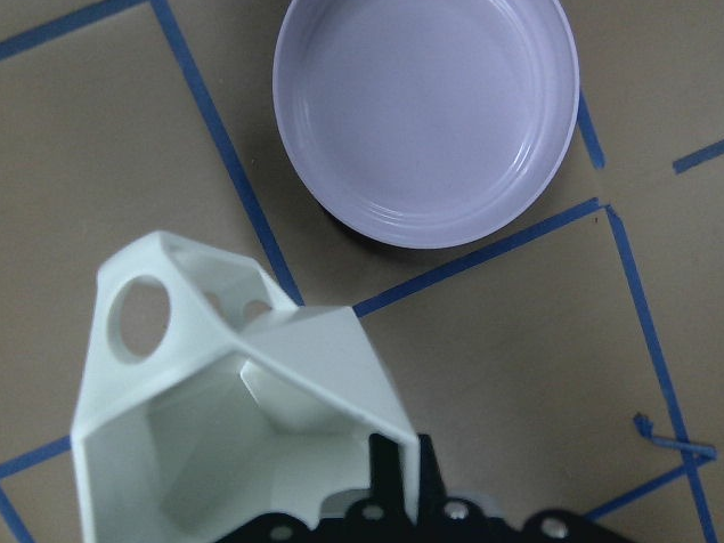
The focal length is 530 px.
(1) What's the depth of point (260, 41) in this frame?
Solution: The camera is separated from point (260, 41) by 334 mm.
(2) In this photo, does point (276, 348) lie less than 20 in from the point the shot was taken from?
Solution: Yes
